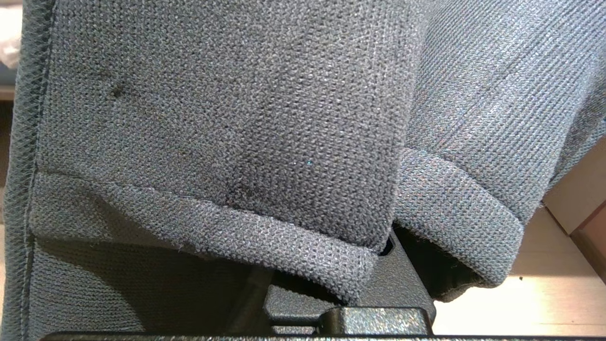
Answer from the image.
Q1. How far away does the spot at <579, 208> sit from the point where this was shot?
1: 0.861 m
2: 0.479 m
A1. 1: 0.861 m

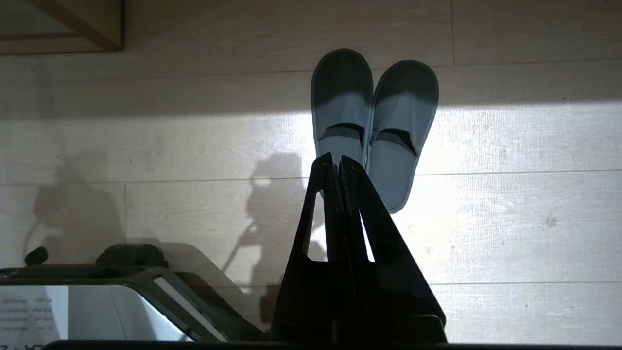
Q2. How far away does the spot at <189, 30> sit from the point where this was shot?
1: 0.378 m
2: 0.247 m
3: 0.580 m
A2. 3: 0.580 m

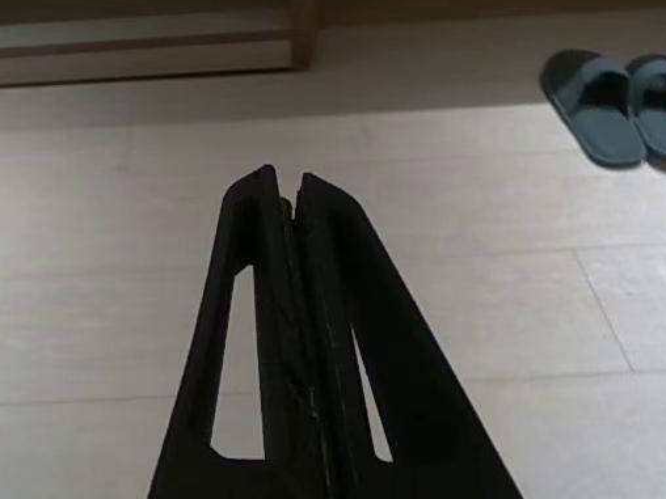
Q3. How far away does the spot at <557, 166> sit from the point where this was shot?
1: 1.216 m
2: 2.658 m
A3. 1: 1.216 m

